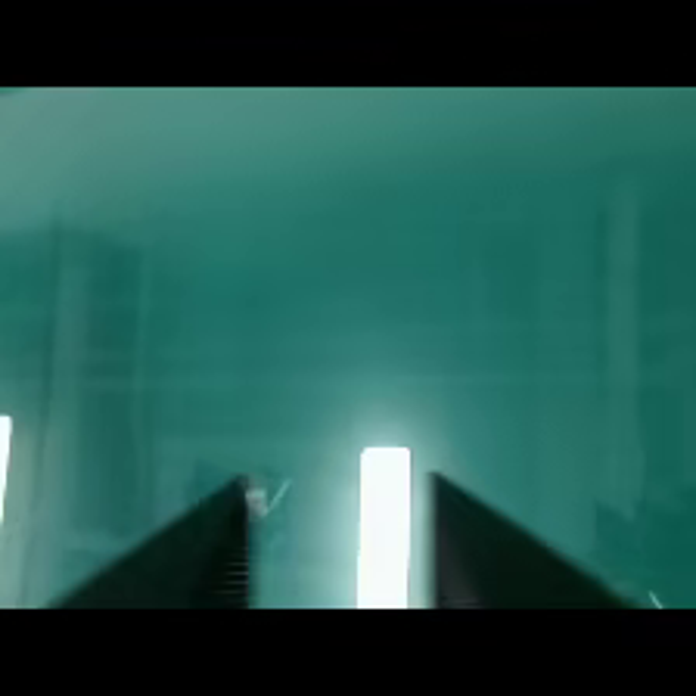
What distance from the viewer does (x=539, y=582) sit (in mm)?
109

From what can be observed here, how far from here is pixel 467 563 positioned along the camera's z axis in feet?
0.422

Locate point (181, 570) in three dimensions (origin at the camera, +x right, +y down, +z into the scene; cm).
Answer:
(-2.0, 3.0, 11.8)

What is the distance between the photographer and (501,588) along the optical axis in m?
0.111

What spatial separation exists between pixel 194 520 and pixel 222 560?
1.0 centimetres

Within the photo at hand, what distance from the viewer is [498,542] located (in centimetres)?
12.5

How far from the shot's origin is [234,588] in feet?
0.480

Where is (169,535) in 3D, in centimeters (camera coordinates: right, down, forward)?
(-2.4, 2.7, 12.9)

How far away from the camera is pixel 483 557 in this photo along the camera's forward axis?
121 mm

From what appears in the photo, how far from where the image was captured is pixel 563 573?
0.114 m

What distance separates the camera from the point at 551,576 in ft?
0.367

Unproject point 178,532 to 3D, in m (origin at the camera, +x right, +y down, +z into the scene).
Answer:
(-0.024, 0.028, 0.135)

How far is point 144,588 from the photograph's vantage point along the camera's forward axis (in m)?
0.110
